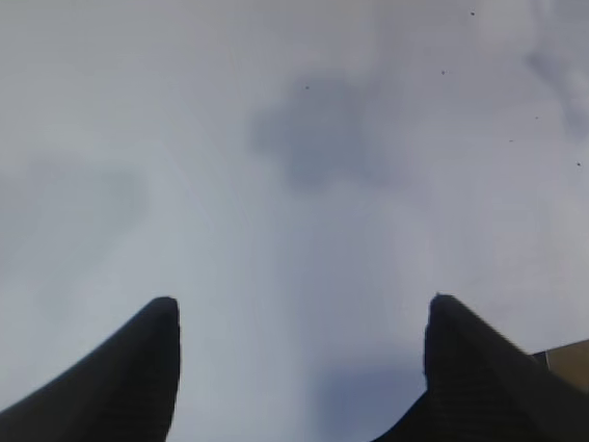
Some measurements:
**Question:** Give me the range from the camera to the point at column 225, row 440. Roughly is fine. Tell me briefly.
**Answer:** About 283 mm.

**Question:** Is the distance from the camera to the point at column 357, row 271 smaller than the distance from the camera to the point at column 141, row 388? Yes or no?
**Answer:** no

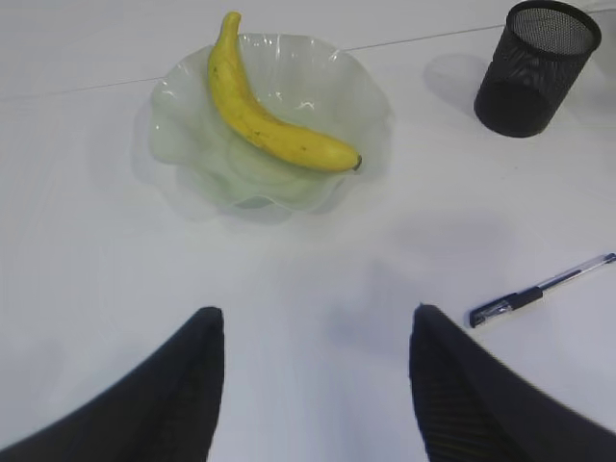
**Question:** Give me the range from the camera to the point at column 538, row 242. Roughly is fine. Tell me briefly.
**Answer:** About 422 mm.

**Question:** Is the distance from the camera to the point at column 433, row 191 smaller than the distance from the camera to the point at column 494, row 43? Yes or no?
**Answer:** yes

